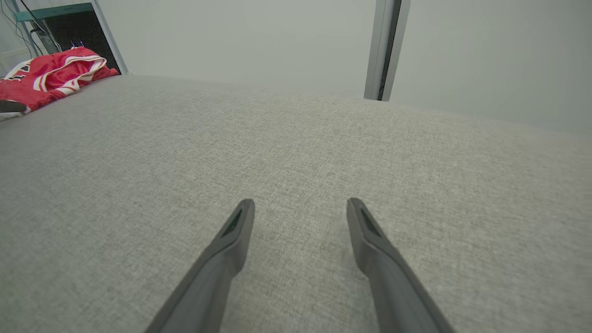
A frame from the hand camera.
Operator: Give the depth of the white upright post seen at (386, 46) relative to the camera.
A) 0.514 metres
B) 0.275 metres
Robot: A)
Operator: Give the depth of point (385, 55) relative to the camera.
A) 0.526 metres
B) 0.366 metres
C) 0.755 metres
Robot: A)
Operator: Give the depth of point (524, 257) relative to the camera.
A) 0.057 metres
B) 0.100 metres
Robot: B)
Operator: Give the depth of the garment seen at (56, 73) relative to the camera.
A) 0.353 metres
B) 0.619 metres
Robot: A)
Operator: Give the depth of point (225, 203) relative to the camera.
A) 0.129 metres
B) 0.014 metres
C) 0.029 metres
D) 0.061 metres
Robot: A)
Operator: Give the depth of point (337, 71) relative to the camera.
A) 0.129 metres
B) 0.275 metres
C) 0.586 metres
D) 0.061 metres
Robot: C)
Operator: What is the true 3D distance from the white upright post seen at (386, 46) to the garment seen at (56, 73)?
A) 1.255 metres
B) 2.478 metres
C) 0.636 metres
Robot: C)
